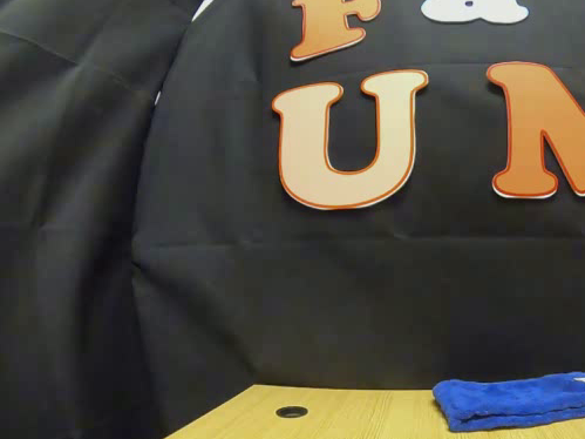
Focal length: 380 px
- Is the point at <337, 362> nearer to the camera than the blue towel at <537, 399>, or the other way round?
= blue towel at <537, 399>
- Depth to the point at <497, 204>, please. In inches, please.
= 23.5
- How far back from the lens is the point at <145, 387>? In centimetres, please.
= 72.4
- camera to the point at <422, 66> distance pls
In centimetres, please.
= 69.5
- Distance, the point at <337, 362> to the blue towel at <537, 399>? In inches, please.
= 15.5
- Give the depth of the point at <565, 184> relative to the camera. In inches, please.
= 21.4
